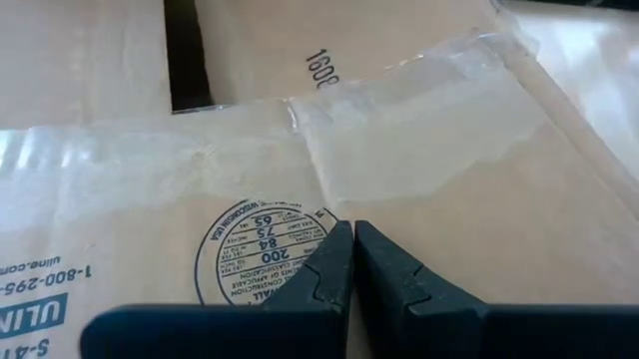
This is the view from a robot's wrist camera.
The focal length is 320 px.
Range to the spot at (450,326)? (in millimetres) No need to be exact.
43 mm.
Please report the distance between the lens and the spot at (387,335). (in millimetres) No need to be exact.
70 mm.
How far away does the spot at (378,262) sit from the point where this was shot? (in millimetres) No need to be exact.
76 mm.
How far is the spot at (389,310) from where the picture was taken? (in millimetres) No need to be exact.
67 mm.
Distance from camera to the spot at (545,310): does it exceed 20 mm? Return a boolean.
True
